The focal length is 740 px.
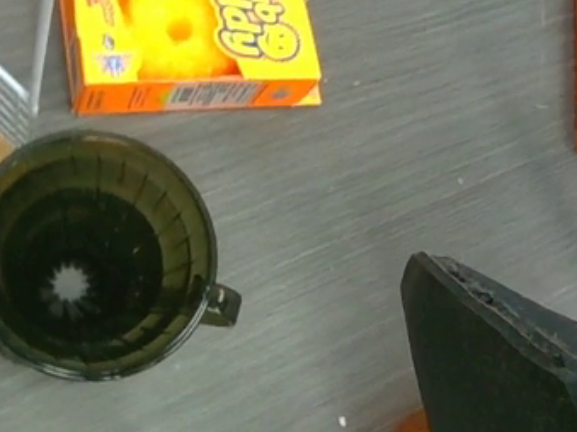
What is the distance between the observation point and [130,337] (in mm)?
322

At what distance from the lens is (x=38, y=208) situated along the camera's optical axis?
0.329 m

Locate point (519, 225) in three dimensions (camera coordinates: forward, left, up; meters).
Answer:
(0.495, -0.148, -0.005)

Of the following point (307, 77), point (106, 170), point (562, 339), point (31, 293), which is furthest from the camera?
point (307, 77)

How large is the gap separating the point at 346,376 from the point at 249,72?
0.177 meters

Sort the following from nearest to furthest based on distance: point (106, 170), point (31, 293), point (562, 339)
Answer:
point (562, 339) → point (106, 170) → point (31, 293)

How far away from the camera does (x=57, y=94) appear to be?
1.297 ft

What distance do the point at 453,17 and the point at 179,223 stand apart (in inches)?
11.41

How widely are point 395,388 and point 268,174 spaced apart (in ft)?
0.465

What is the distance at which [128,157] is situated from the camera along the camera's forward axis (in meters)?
0.321

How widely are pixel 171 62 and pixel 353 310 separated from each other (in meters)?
0.175

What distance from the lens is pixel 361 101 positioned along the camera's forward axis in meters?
0.473

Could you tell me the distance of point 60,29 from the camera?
1.334 ft

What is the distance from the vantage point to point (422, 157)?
480mm

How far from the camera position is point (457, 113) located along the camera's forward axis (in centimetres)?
50.0

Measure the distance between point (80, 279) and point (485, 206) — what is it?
263 mm

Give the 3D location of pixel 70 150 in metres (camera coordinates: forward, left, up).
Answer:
(0.313, 0.096, 0.029)

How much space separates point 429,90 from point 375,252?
12.3 centimetres

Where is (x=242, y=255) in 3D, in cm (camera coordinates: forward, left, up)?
(41.4, 2.7, -2.2)

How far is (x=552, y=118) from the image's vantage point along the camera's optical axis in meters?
0.532

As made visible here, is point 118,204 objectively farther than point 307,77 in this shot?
No

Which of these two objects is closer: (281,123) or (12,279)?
(12,279)

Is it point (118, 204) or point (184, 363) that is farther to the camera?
point (184, 363)
